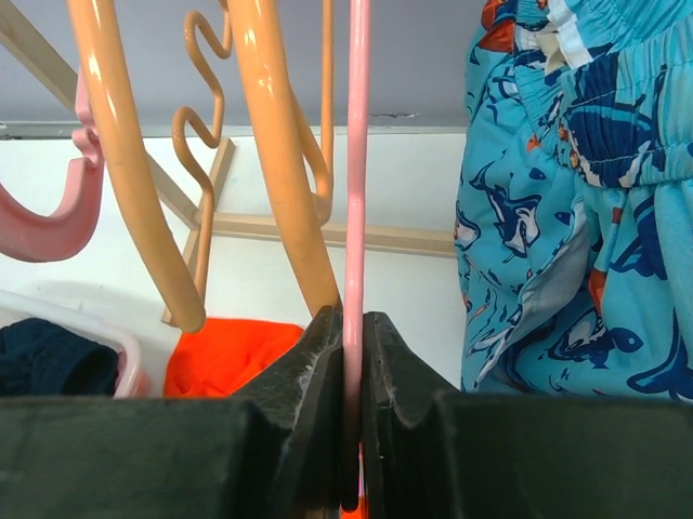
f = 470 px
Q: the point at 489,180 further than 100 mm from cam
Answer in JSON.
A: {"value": true}
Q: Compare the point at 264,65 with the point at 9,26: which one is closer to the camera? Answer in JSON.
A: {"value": "point at 264,65"}
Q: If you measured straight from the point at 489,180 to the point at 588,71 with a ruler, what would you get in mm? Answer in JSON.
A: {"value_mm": 133}
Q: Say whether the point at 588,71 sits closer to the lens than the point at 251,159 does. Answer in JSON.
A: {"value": true}
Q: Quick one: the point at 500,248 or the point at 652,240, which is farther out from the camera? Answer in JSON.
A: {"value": "point at 500,248"}
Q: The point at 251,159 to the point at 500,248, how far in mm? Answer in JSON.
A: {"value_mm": 461}
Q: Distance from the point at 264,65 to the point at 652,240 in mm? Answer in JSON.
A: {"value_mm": 121}
